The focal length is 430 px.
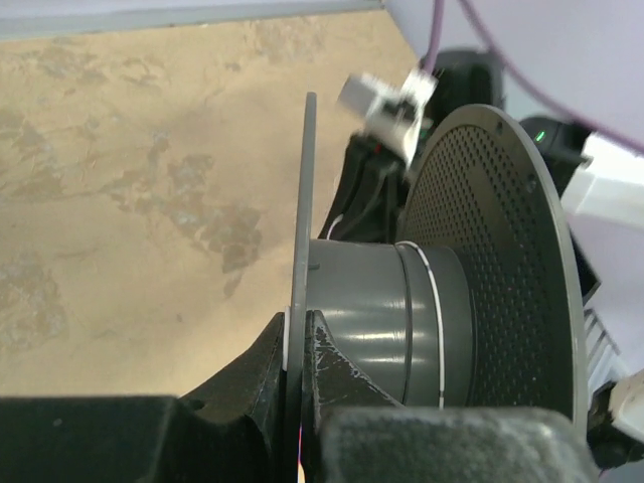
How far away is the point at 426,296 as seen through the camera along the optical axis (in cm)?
15.5

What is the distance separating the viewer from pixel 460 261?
0.165 metres

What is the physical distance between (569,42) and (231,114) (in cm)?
53.8

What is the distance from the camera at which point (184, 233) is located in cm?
46.0

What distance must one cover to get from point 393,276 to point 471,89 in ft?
0.894

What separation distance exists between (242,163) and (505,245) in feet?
1.433

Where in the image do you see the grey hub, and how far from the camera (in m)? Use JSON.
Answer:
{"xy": [363, 312], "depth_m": 0.153}

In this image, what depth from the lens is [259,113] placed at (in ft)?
1.879

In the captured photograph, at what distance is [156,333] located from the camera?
411 millimetres

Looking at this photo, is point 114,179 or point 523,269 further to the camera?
point 114,179

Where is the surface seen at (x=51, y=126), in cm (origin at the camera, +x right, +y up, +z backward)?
(-26.9, 11.5, -42.9)

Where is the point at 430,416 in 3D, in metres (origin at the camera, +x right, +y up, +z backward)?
(0.008, -0.013, -0.033)

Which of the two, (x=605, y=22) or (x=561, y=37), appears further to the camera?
(x=561, y=37)

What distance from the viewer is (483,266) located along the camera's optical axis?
0.147 meters

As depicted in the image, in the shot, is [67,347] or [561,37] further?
[561,37]

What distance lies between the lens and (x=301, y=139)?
0.596 metres

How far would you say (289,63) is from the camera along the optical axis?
0.637 meters

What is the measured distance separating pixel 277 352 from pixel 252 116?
50.8 cm
